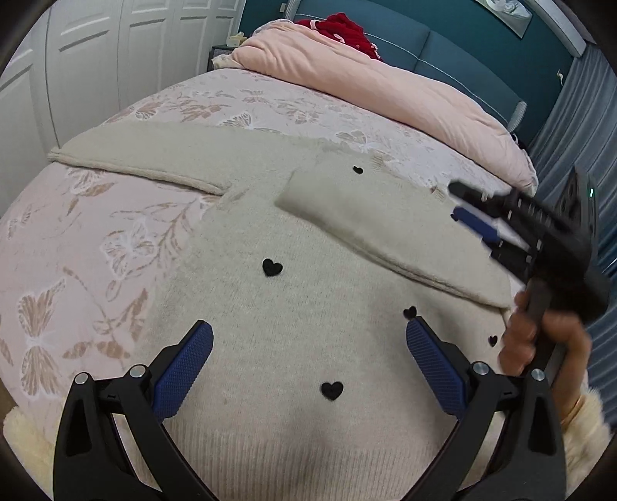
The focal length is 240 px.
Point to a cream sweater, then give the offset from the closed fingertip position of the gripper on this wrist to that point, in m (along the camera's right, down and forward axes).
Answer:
(293, 320), offset (-0.013, 0.028, 0.075)

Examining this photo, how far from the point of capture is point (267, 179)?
1.029 ft

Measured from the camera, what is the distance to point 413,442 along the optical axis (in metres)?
0.154

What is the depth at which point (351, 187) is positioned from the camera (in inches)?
14.19

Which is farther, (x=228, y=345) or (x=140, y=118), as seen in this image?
(x=140, y=118)

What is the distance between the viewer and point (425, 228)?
368 millimetres

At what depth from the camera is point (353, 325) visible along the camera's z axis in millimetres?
219

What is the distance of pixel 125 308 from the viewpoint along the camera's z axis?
0.538ft

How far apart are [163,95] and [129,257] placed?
48.4cm

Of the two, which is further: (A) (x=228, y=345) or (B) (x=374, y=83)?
(B) (x=374, y=83)

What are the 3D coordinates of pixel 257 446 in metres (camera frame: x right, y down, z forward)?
(-0.039, 0.150, 0.133)

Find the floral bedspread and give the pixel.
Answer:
(96,251)

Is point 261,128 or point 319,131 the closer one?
point 261,128

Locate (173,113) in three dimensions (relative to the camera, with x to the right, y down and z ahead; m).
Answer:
(-0.277, -0.282, 0.371)

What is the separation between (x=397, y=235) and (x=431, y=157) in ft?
1.567

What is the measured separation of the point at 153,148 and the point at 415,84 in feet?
3.467

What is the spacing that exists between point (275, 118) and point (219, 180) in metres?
0.268

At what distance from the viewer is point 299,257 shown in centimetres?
24.9

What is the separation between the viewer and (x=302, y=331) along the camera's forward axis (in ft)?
0.664
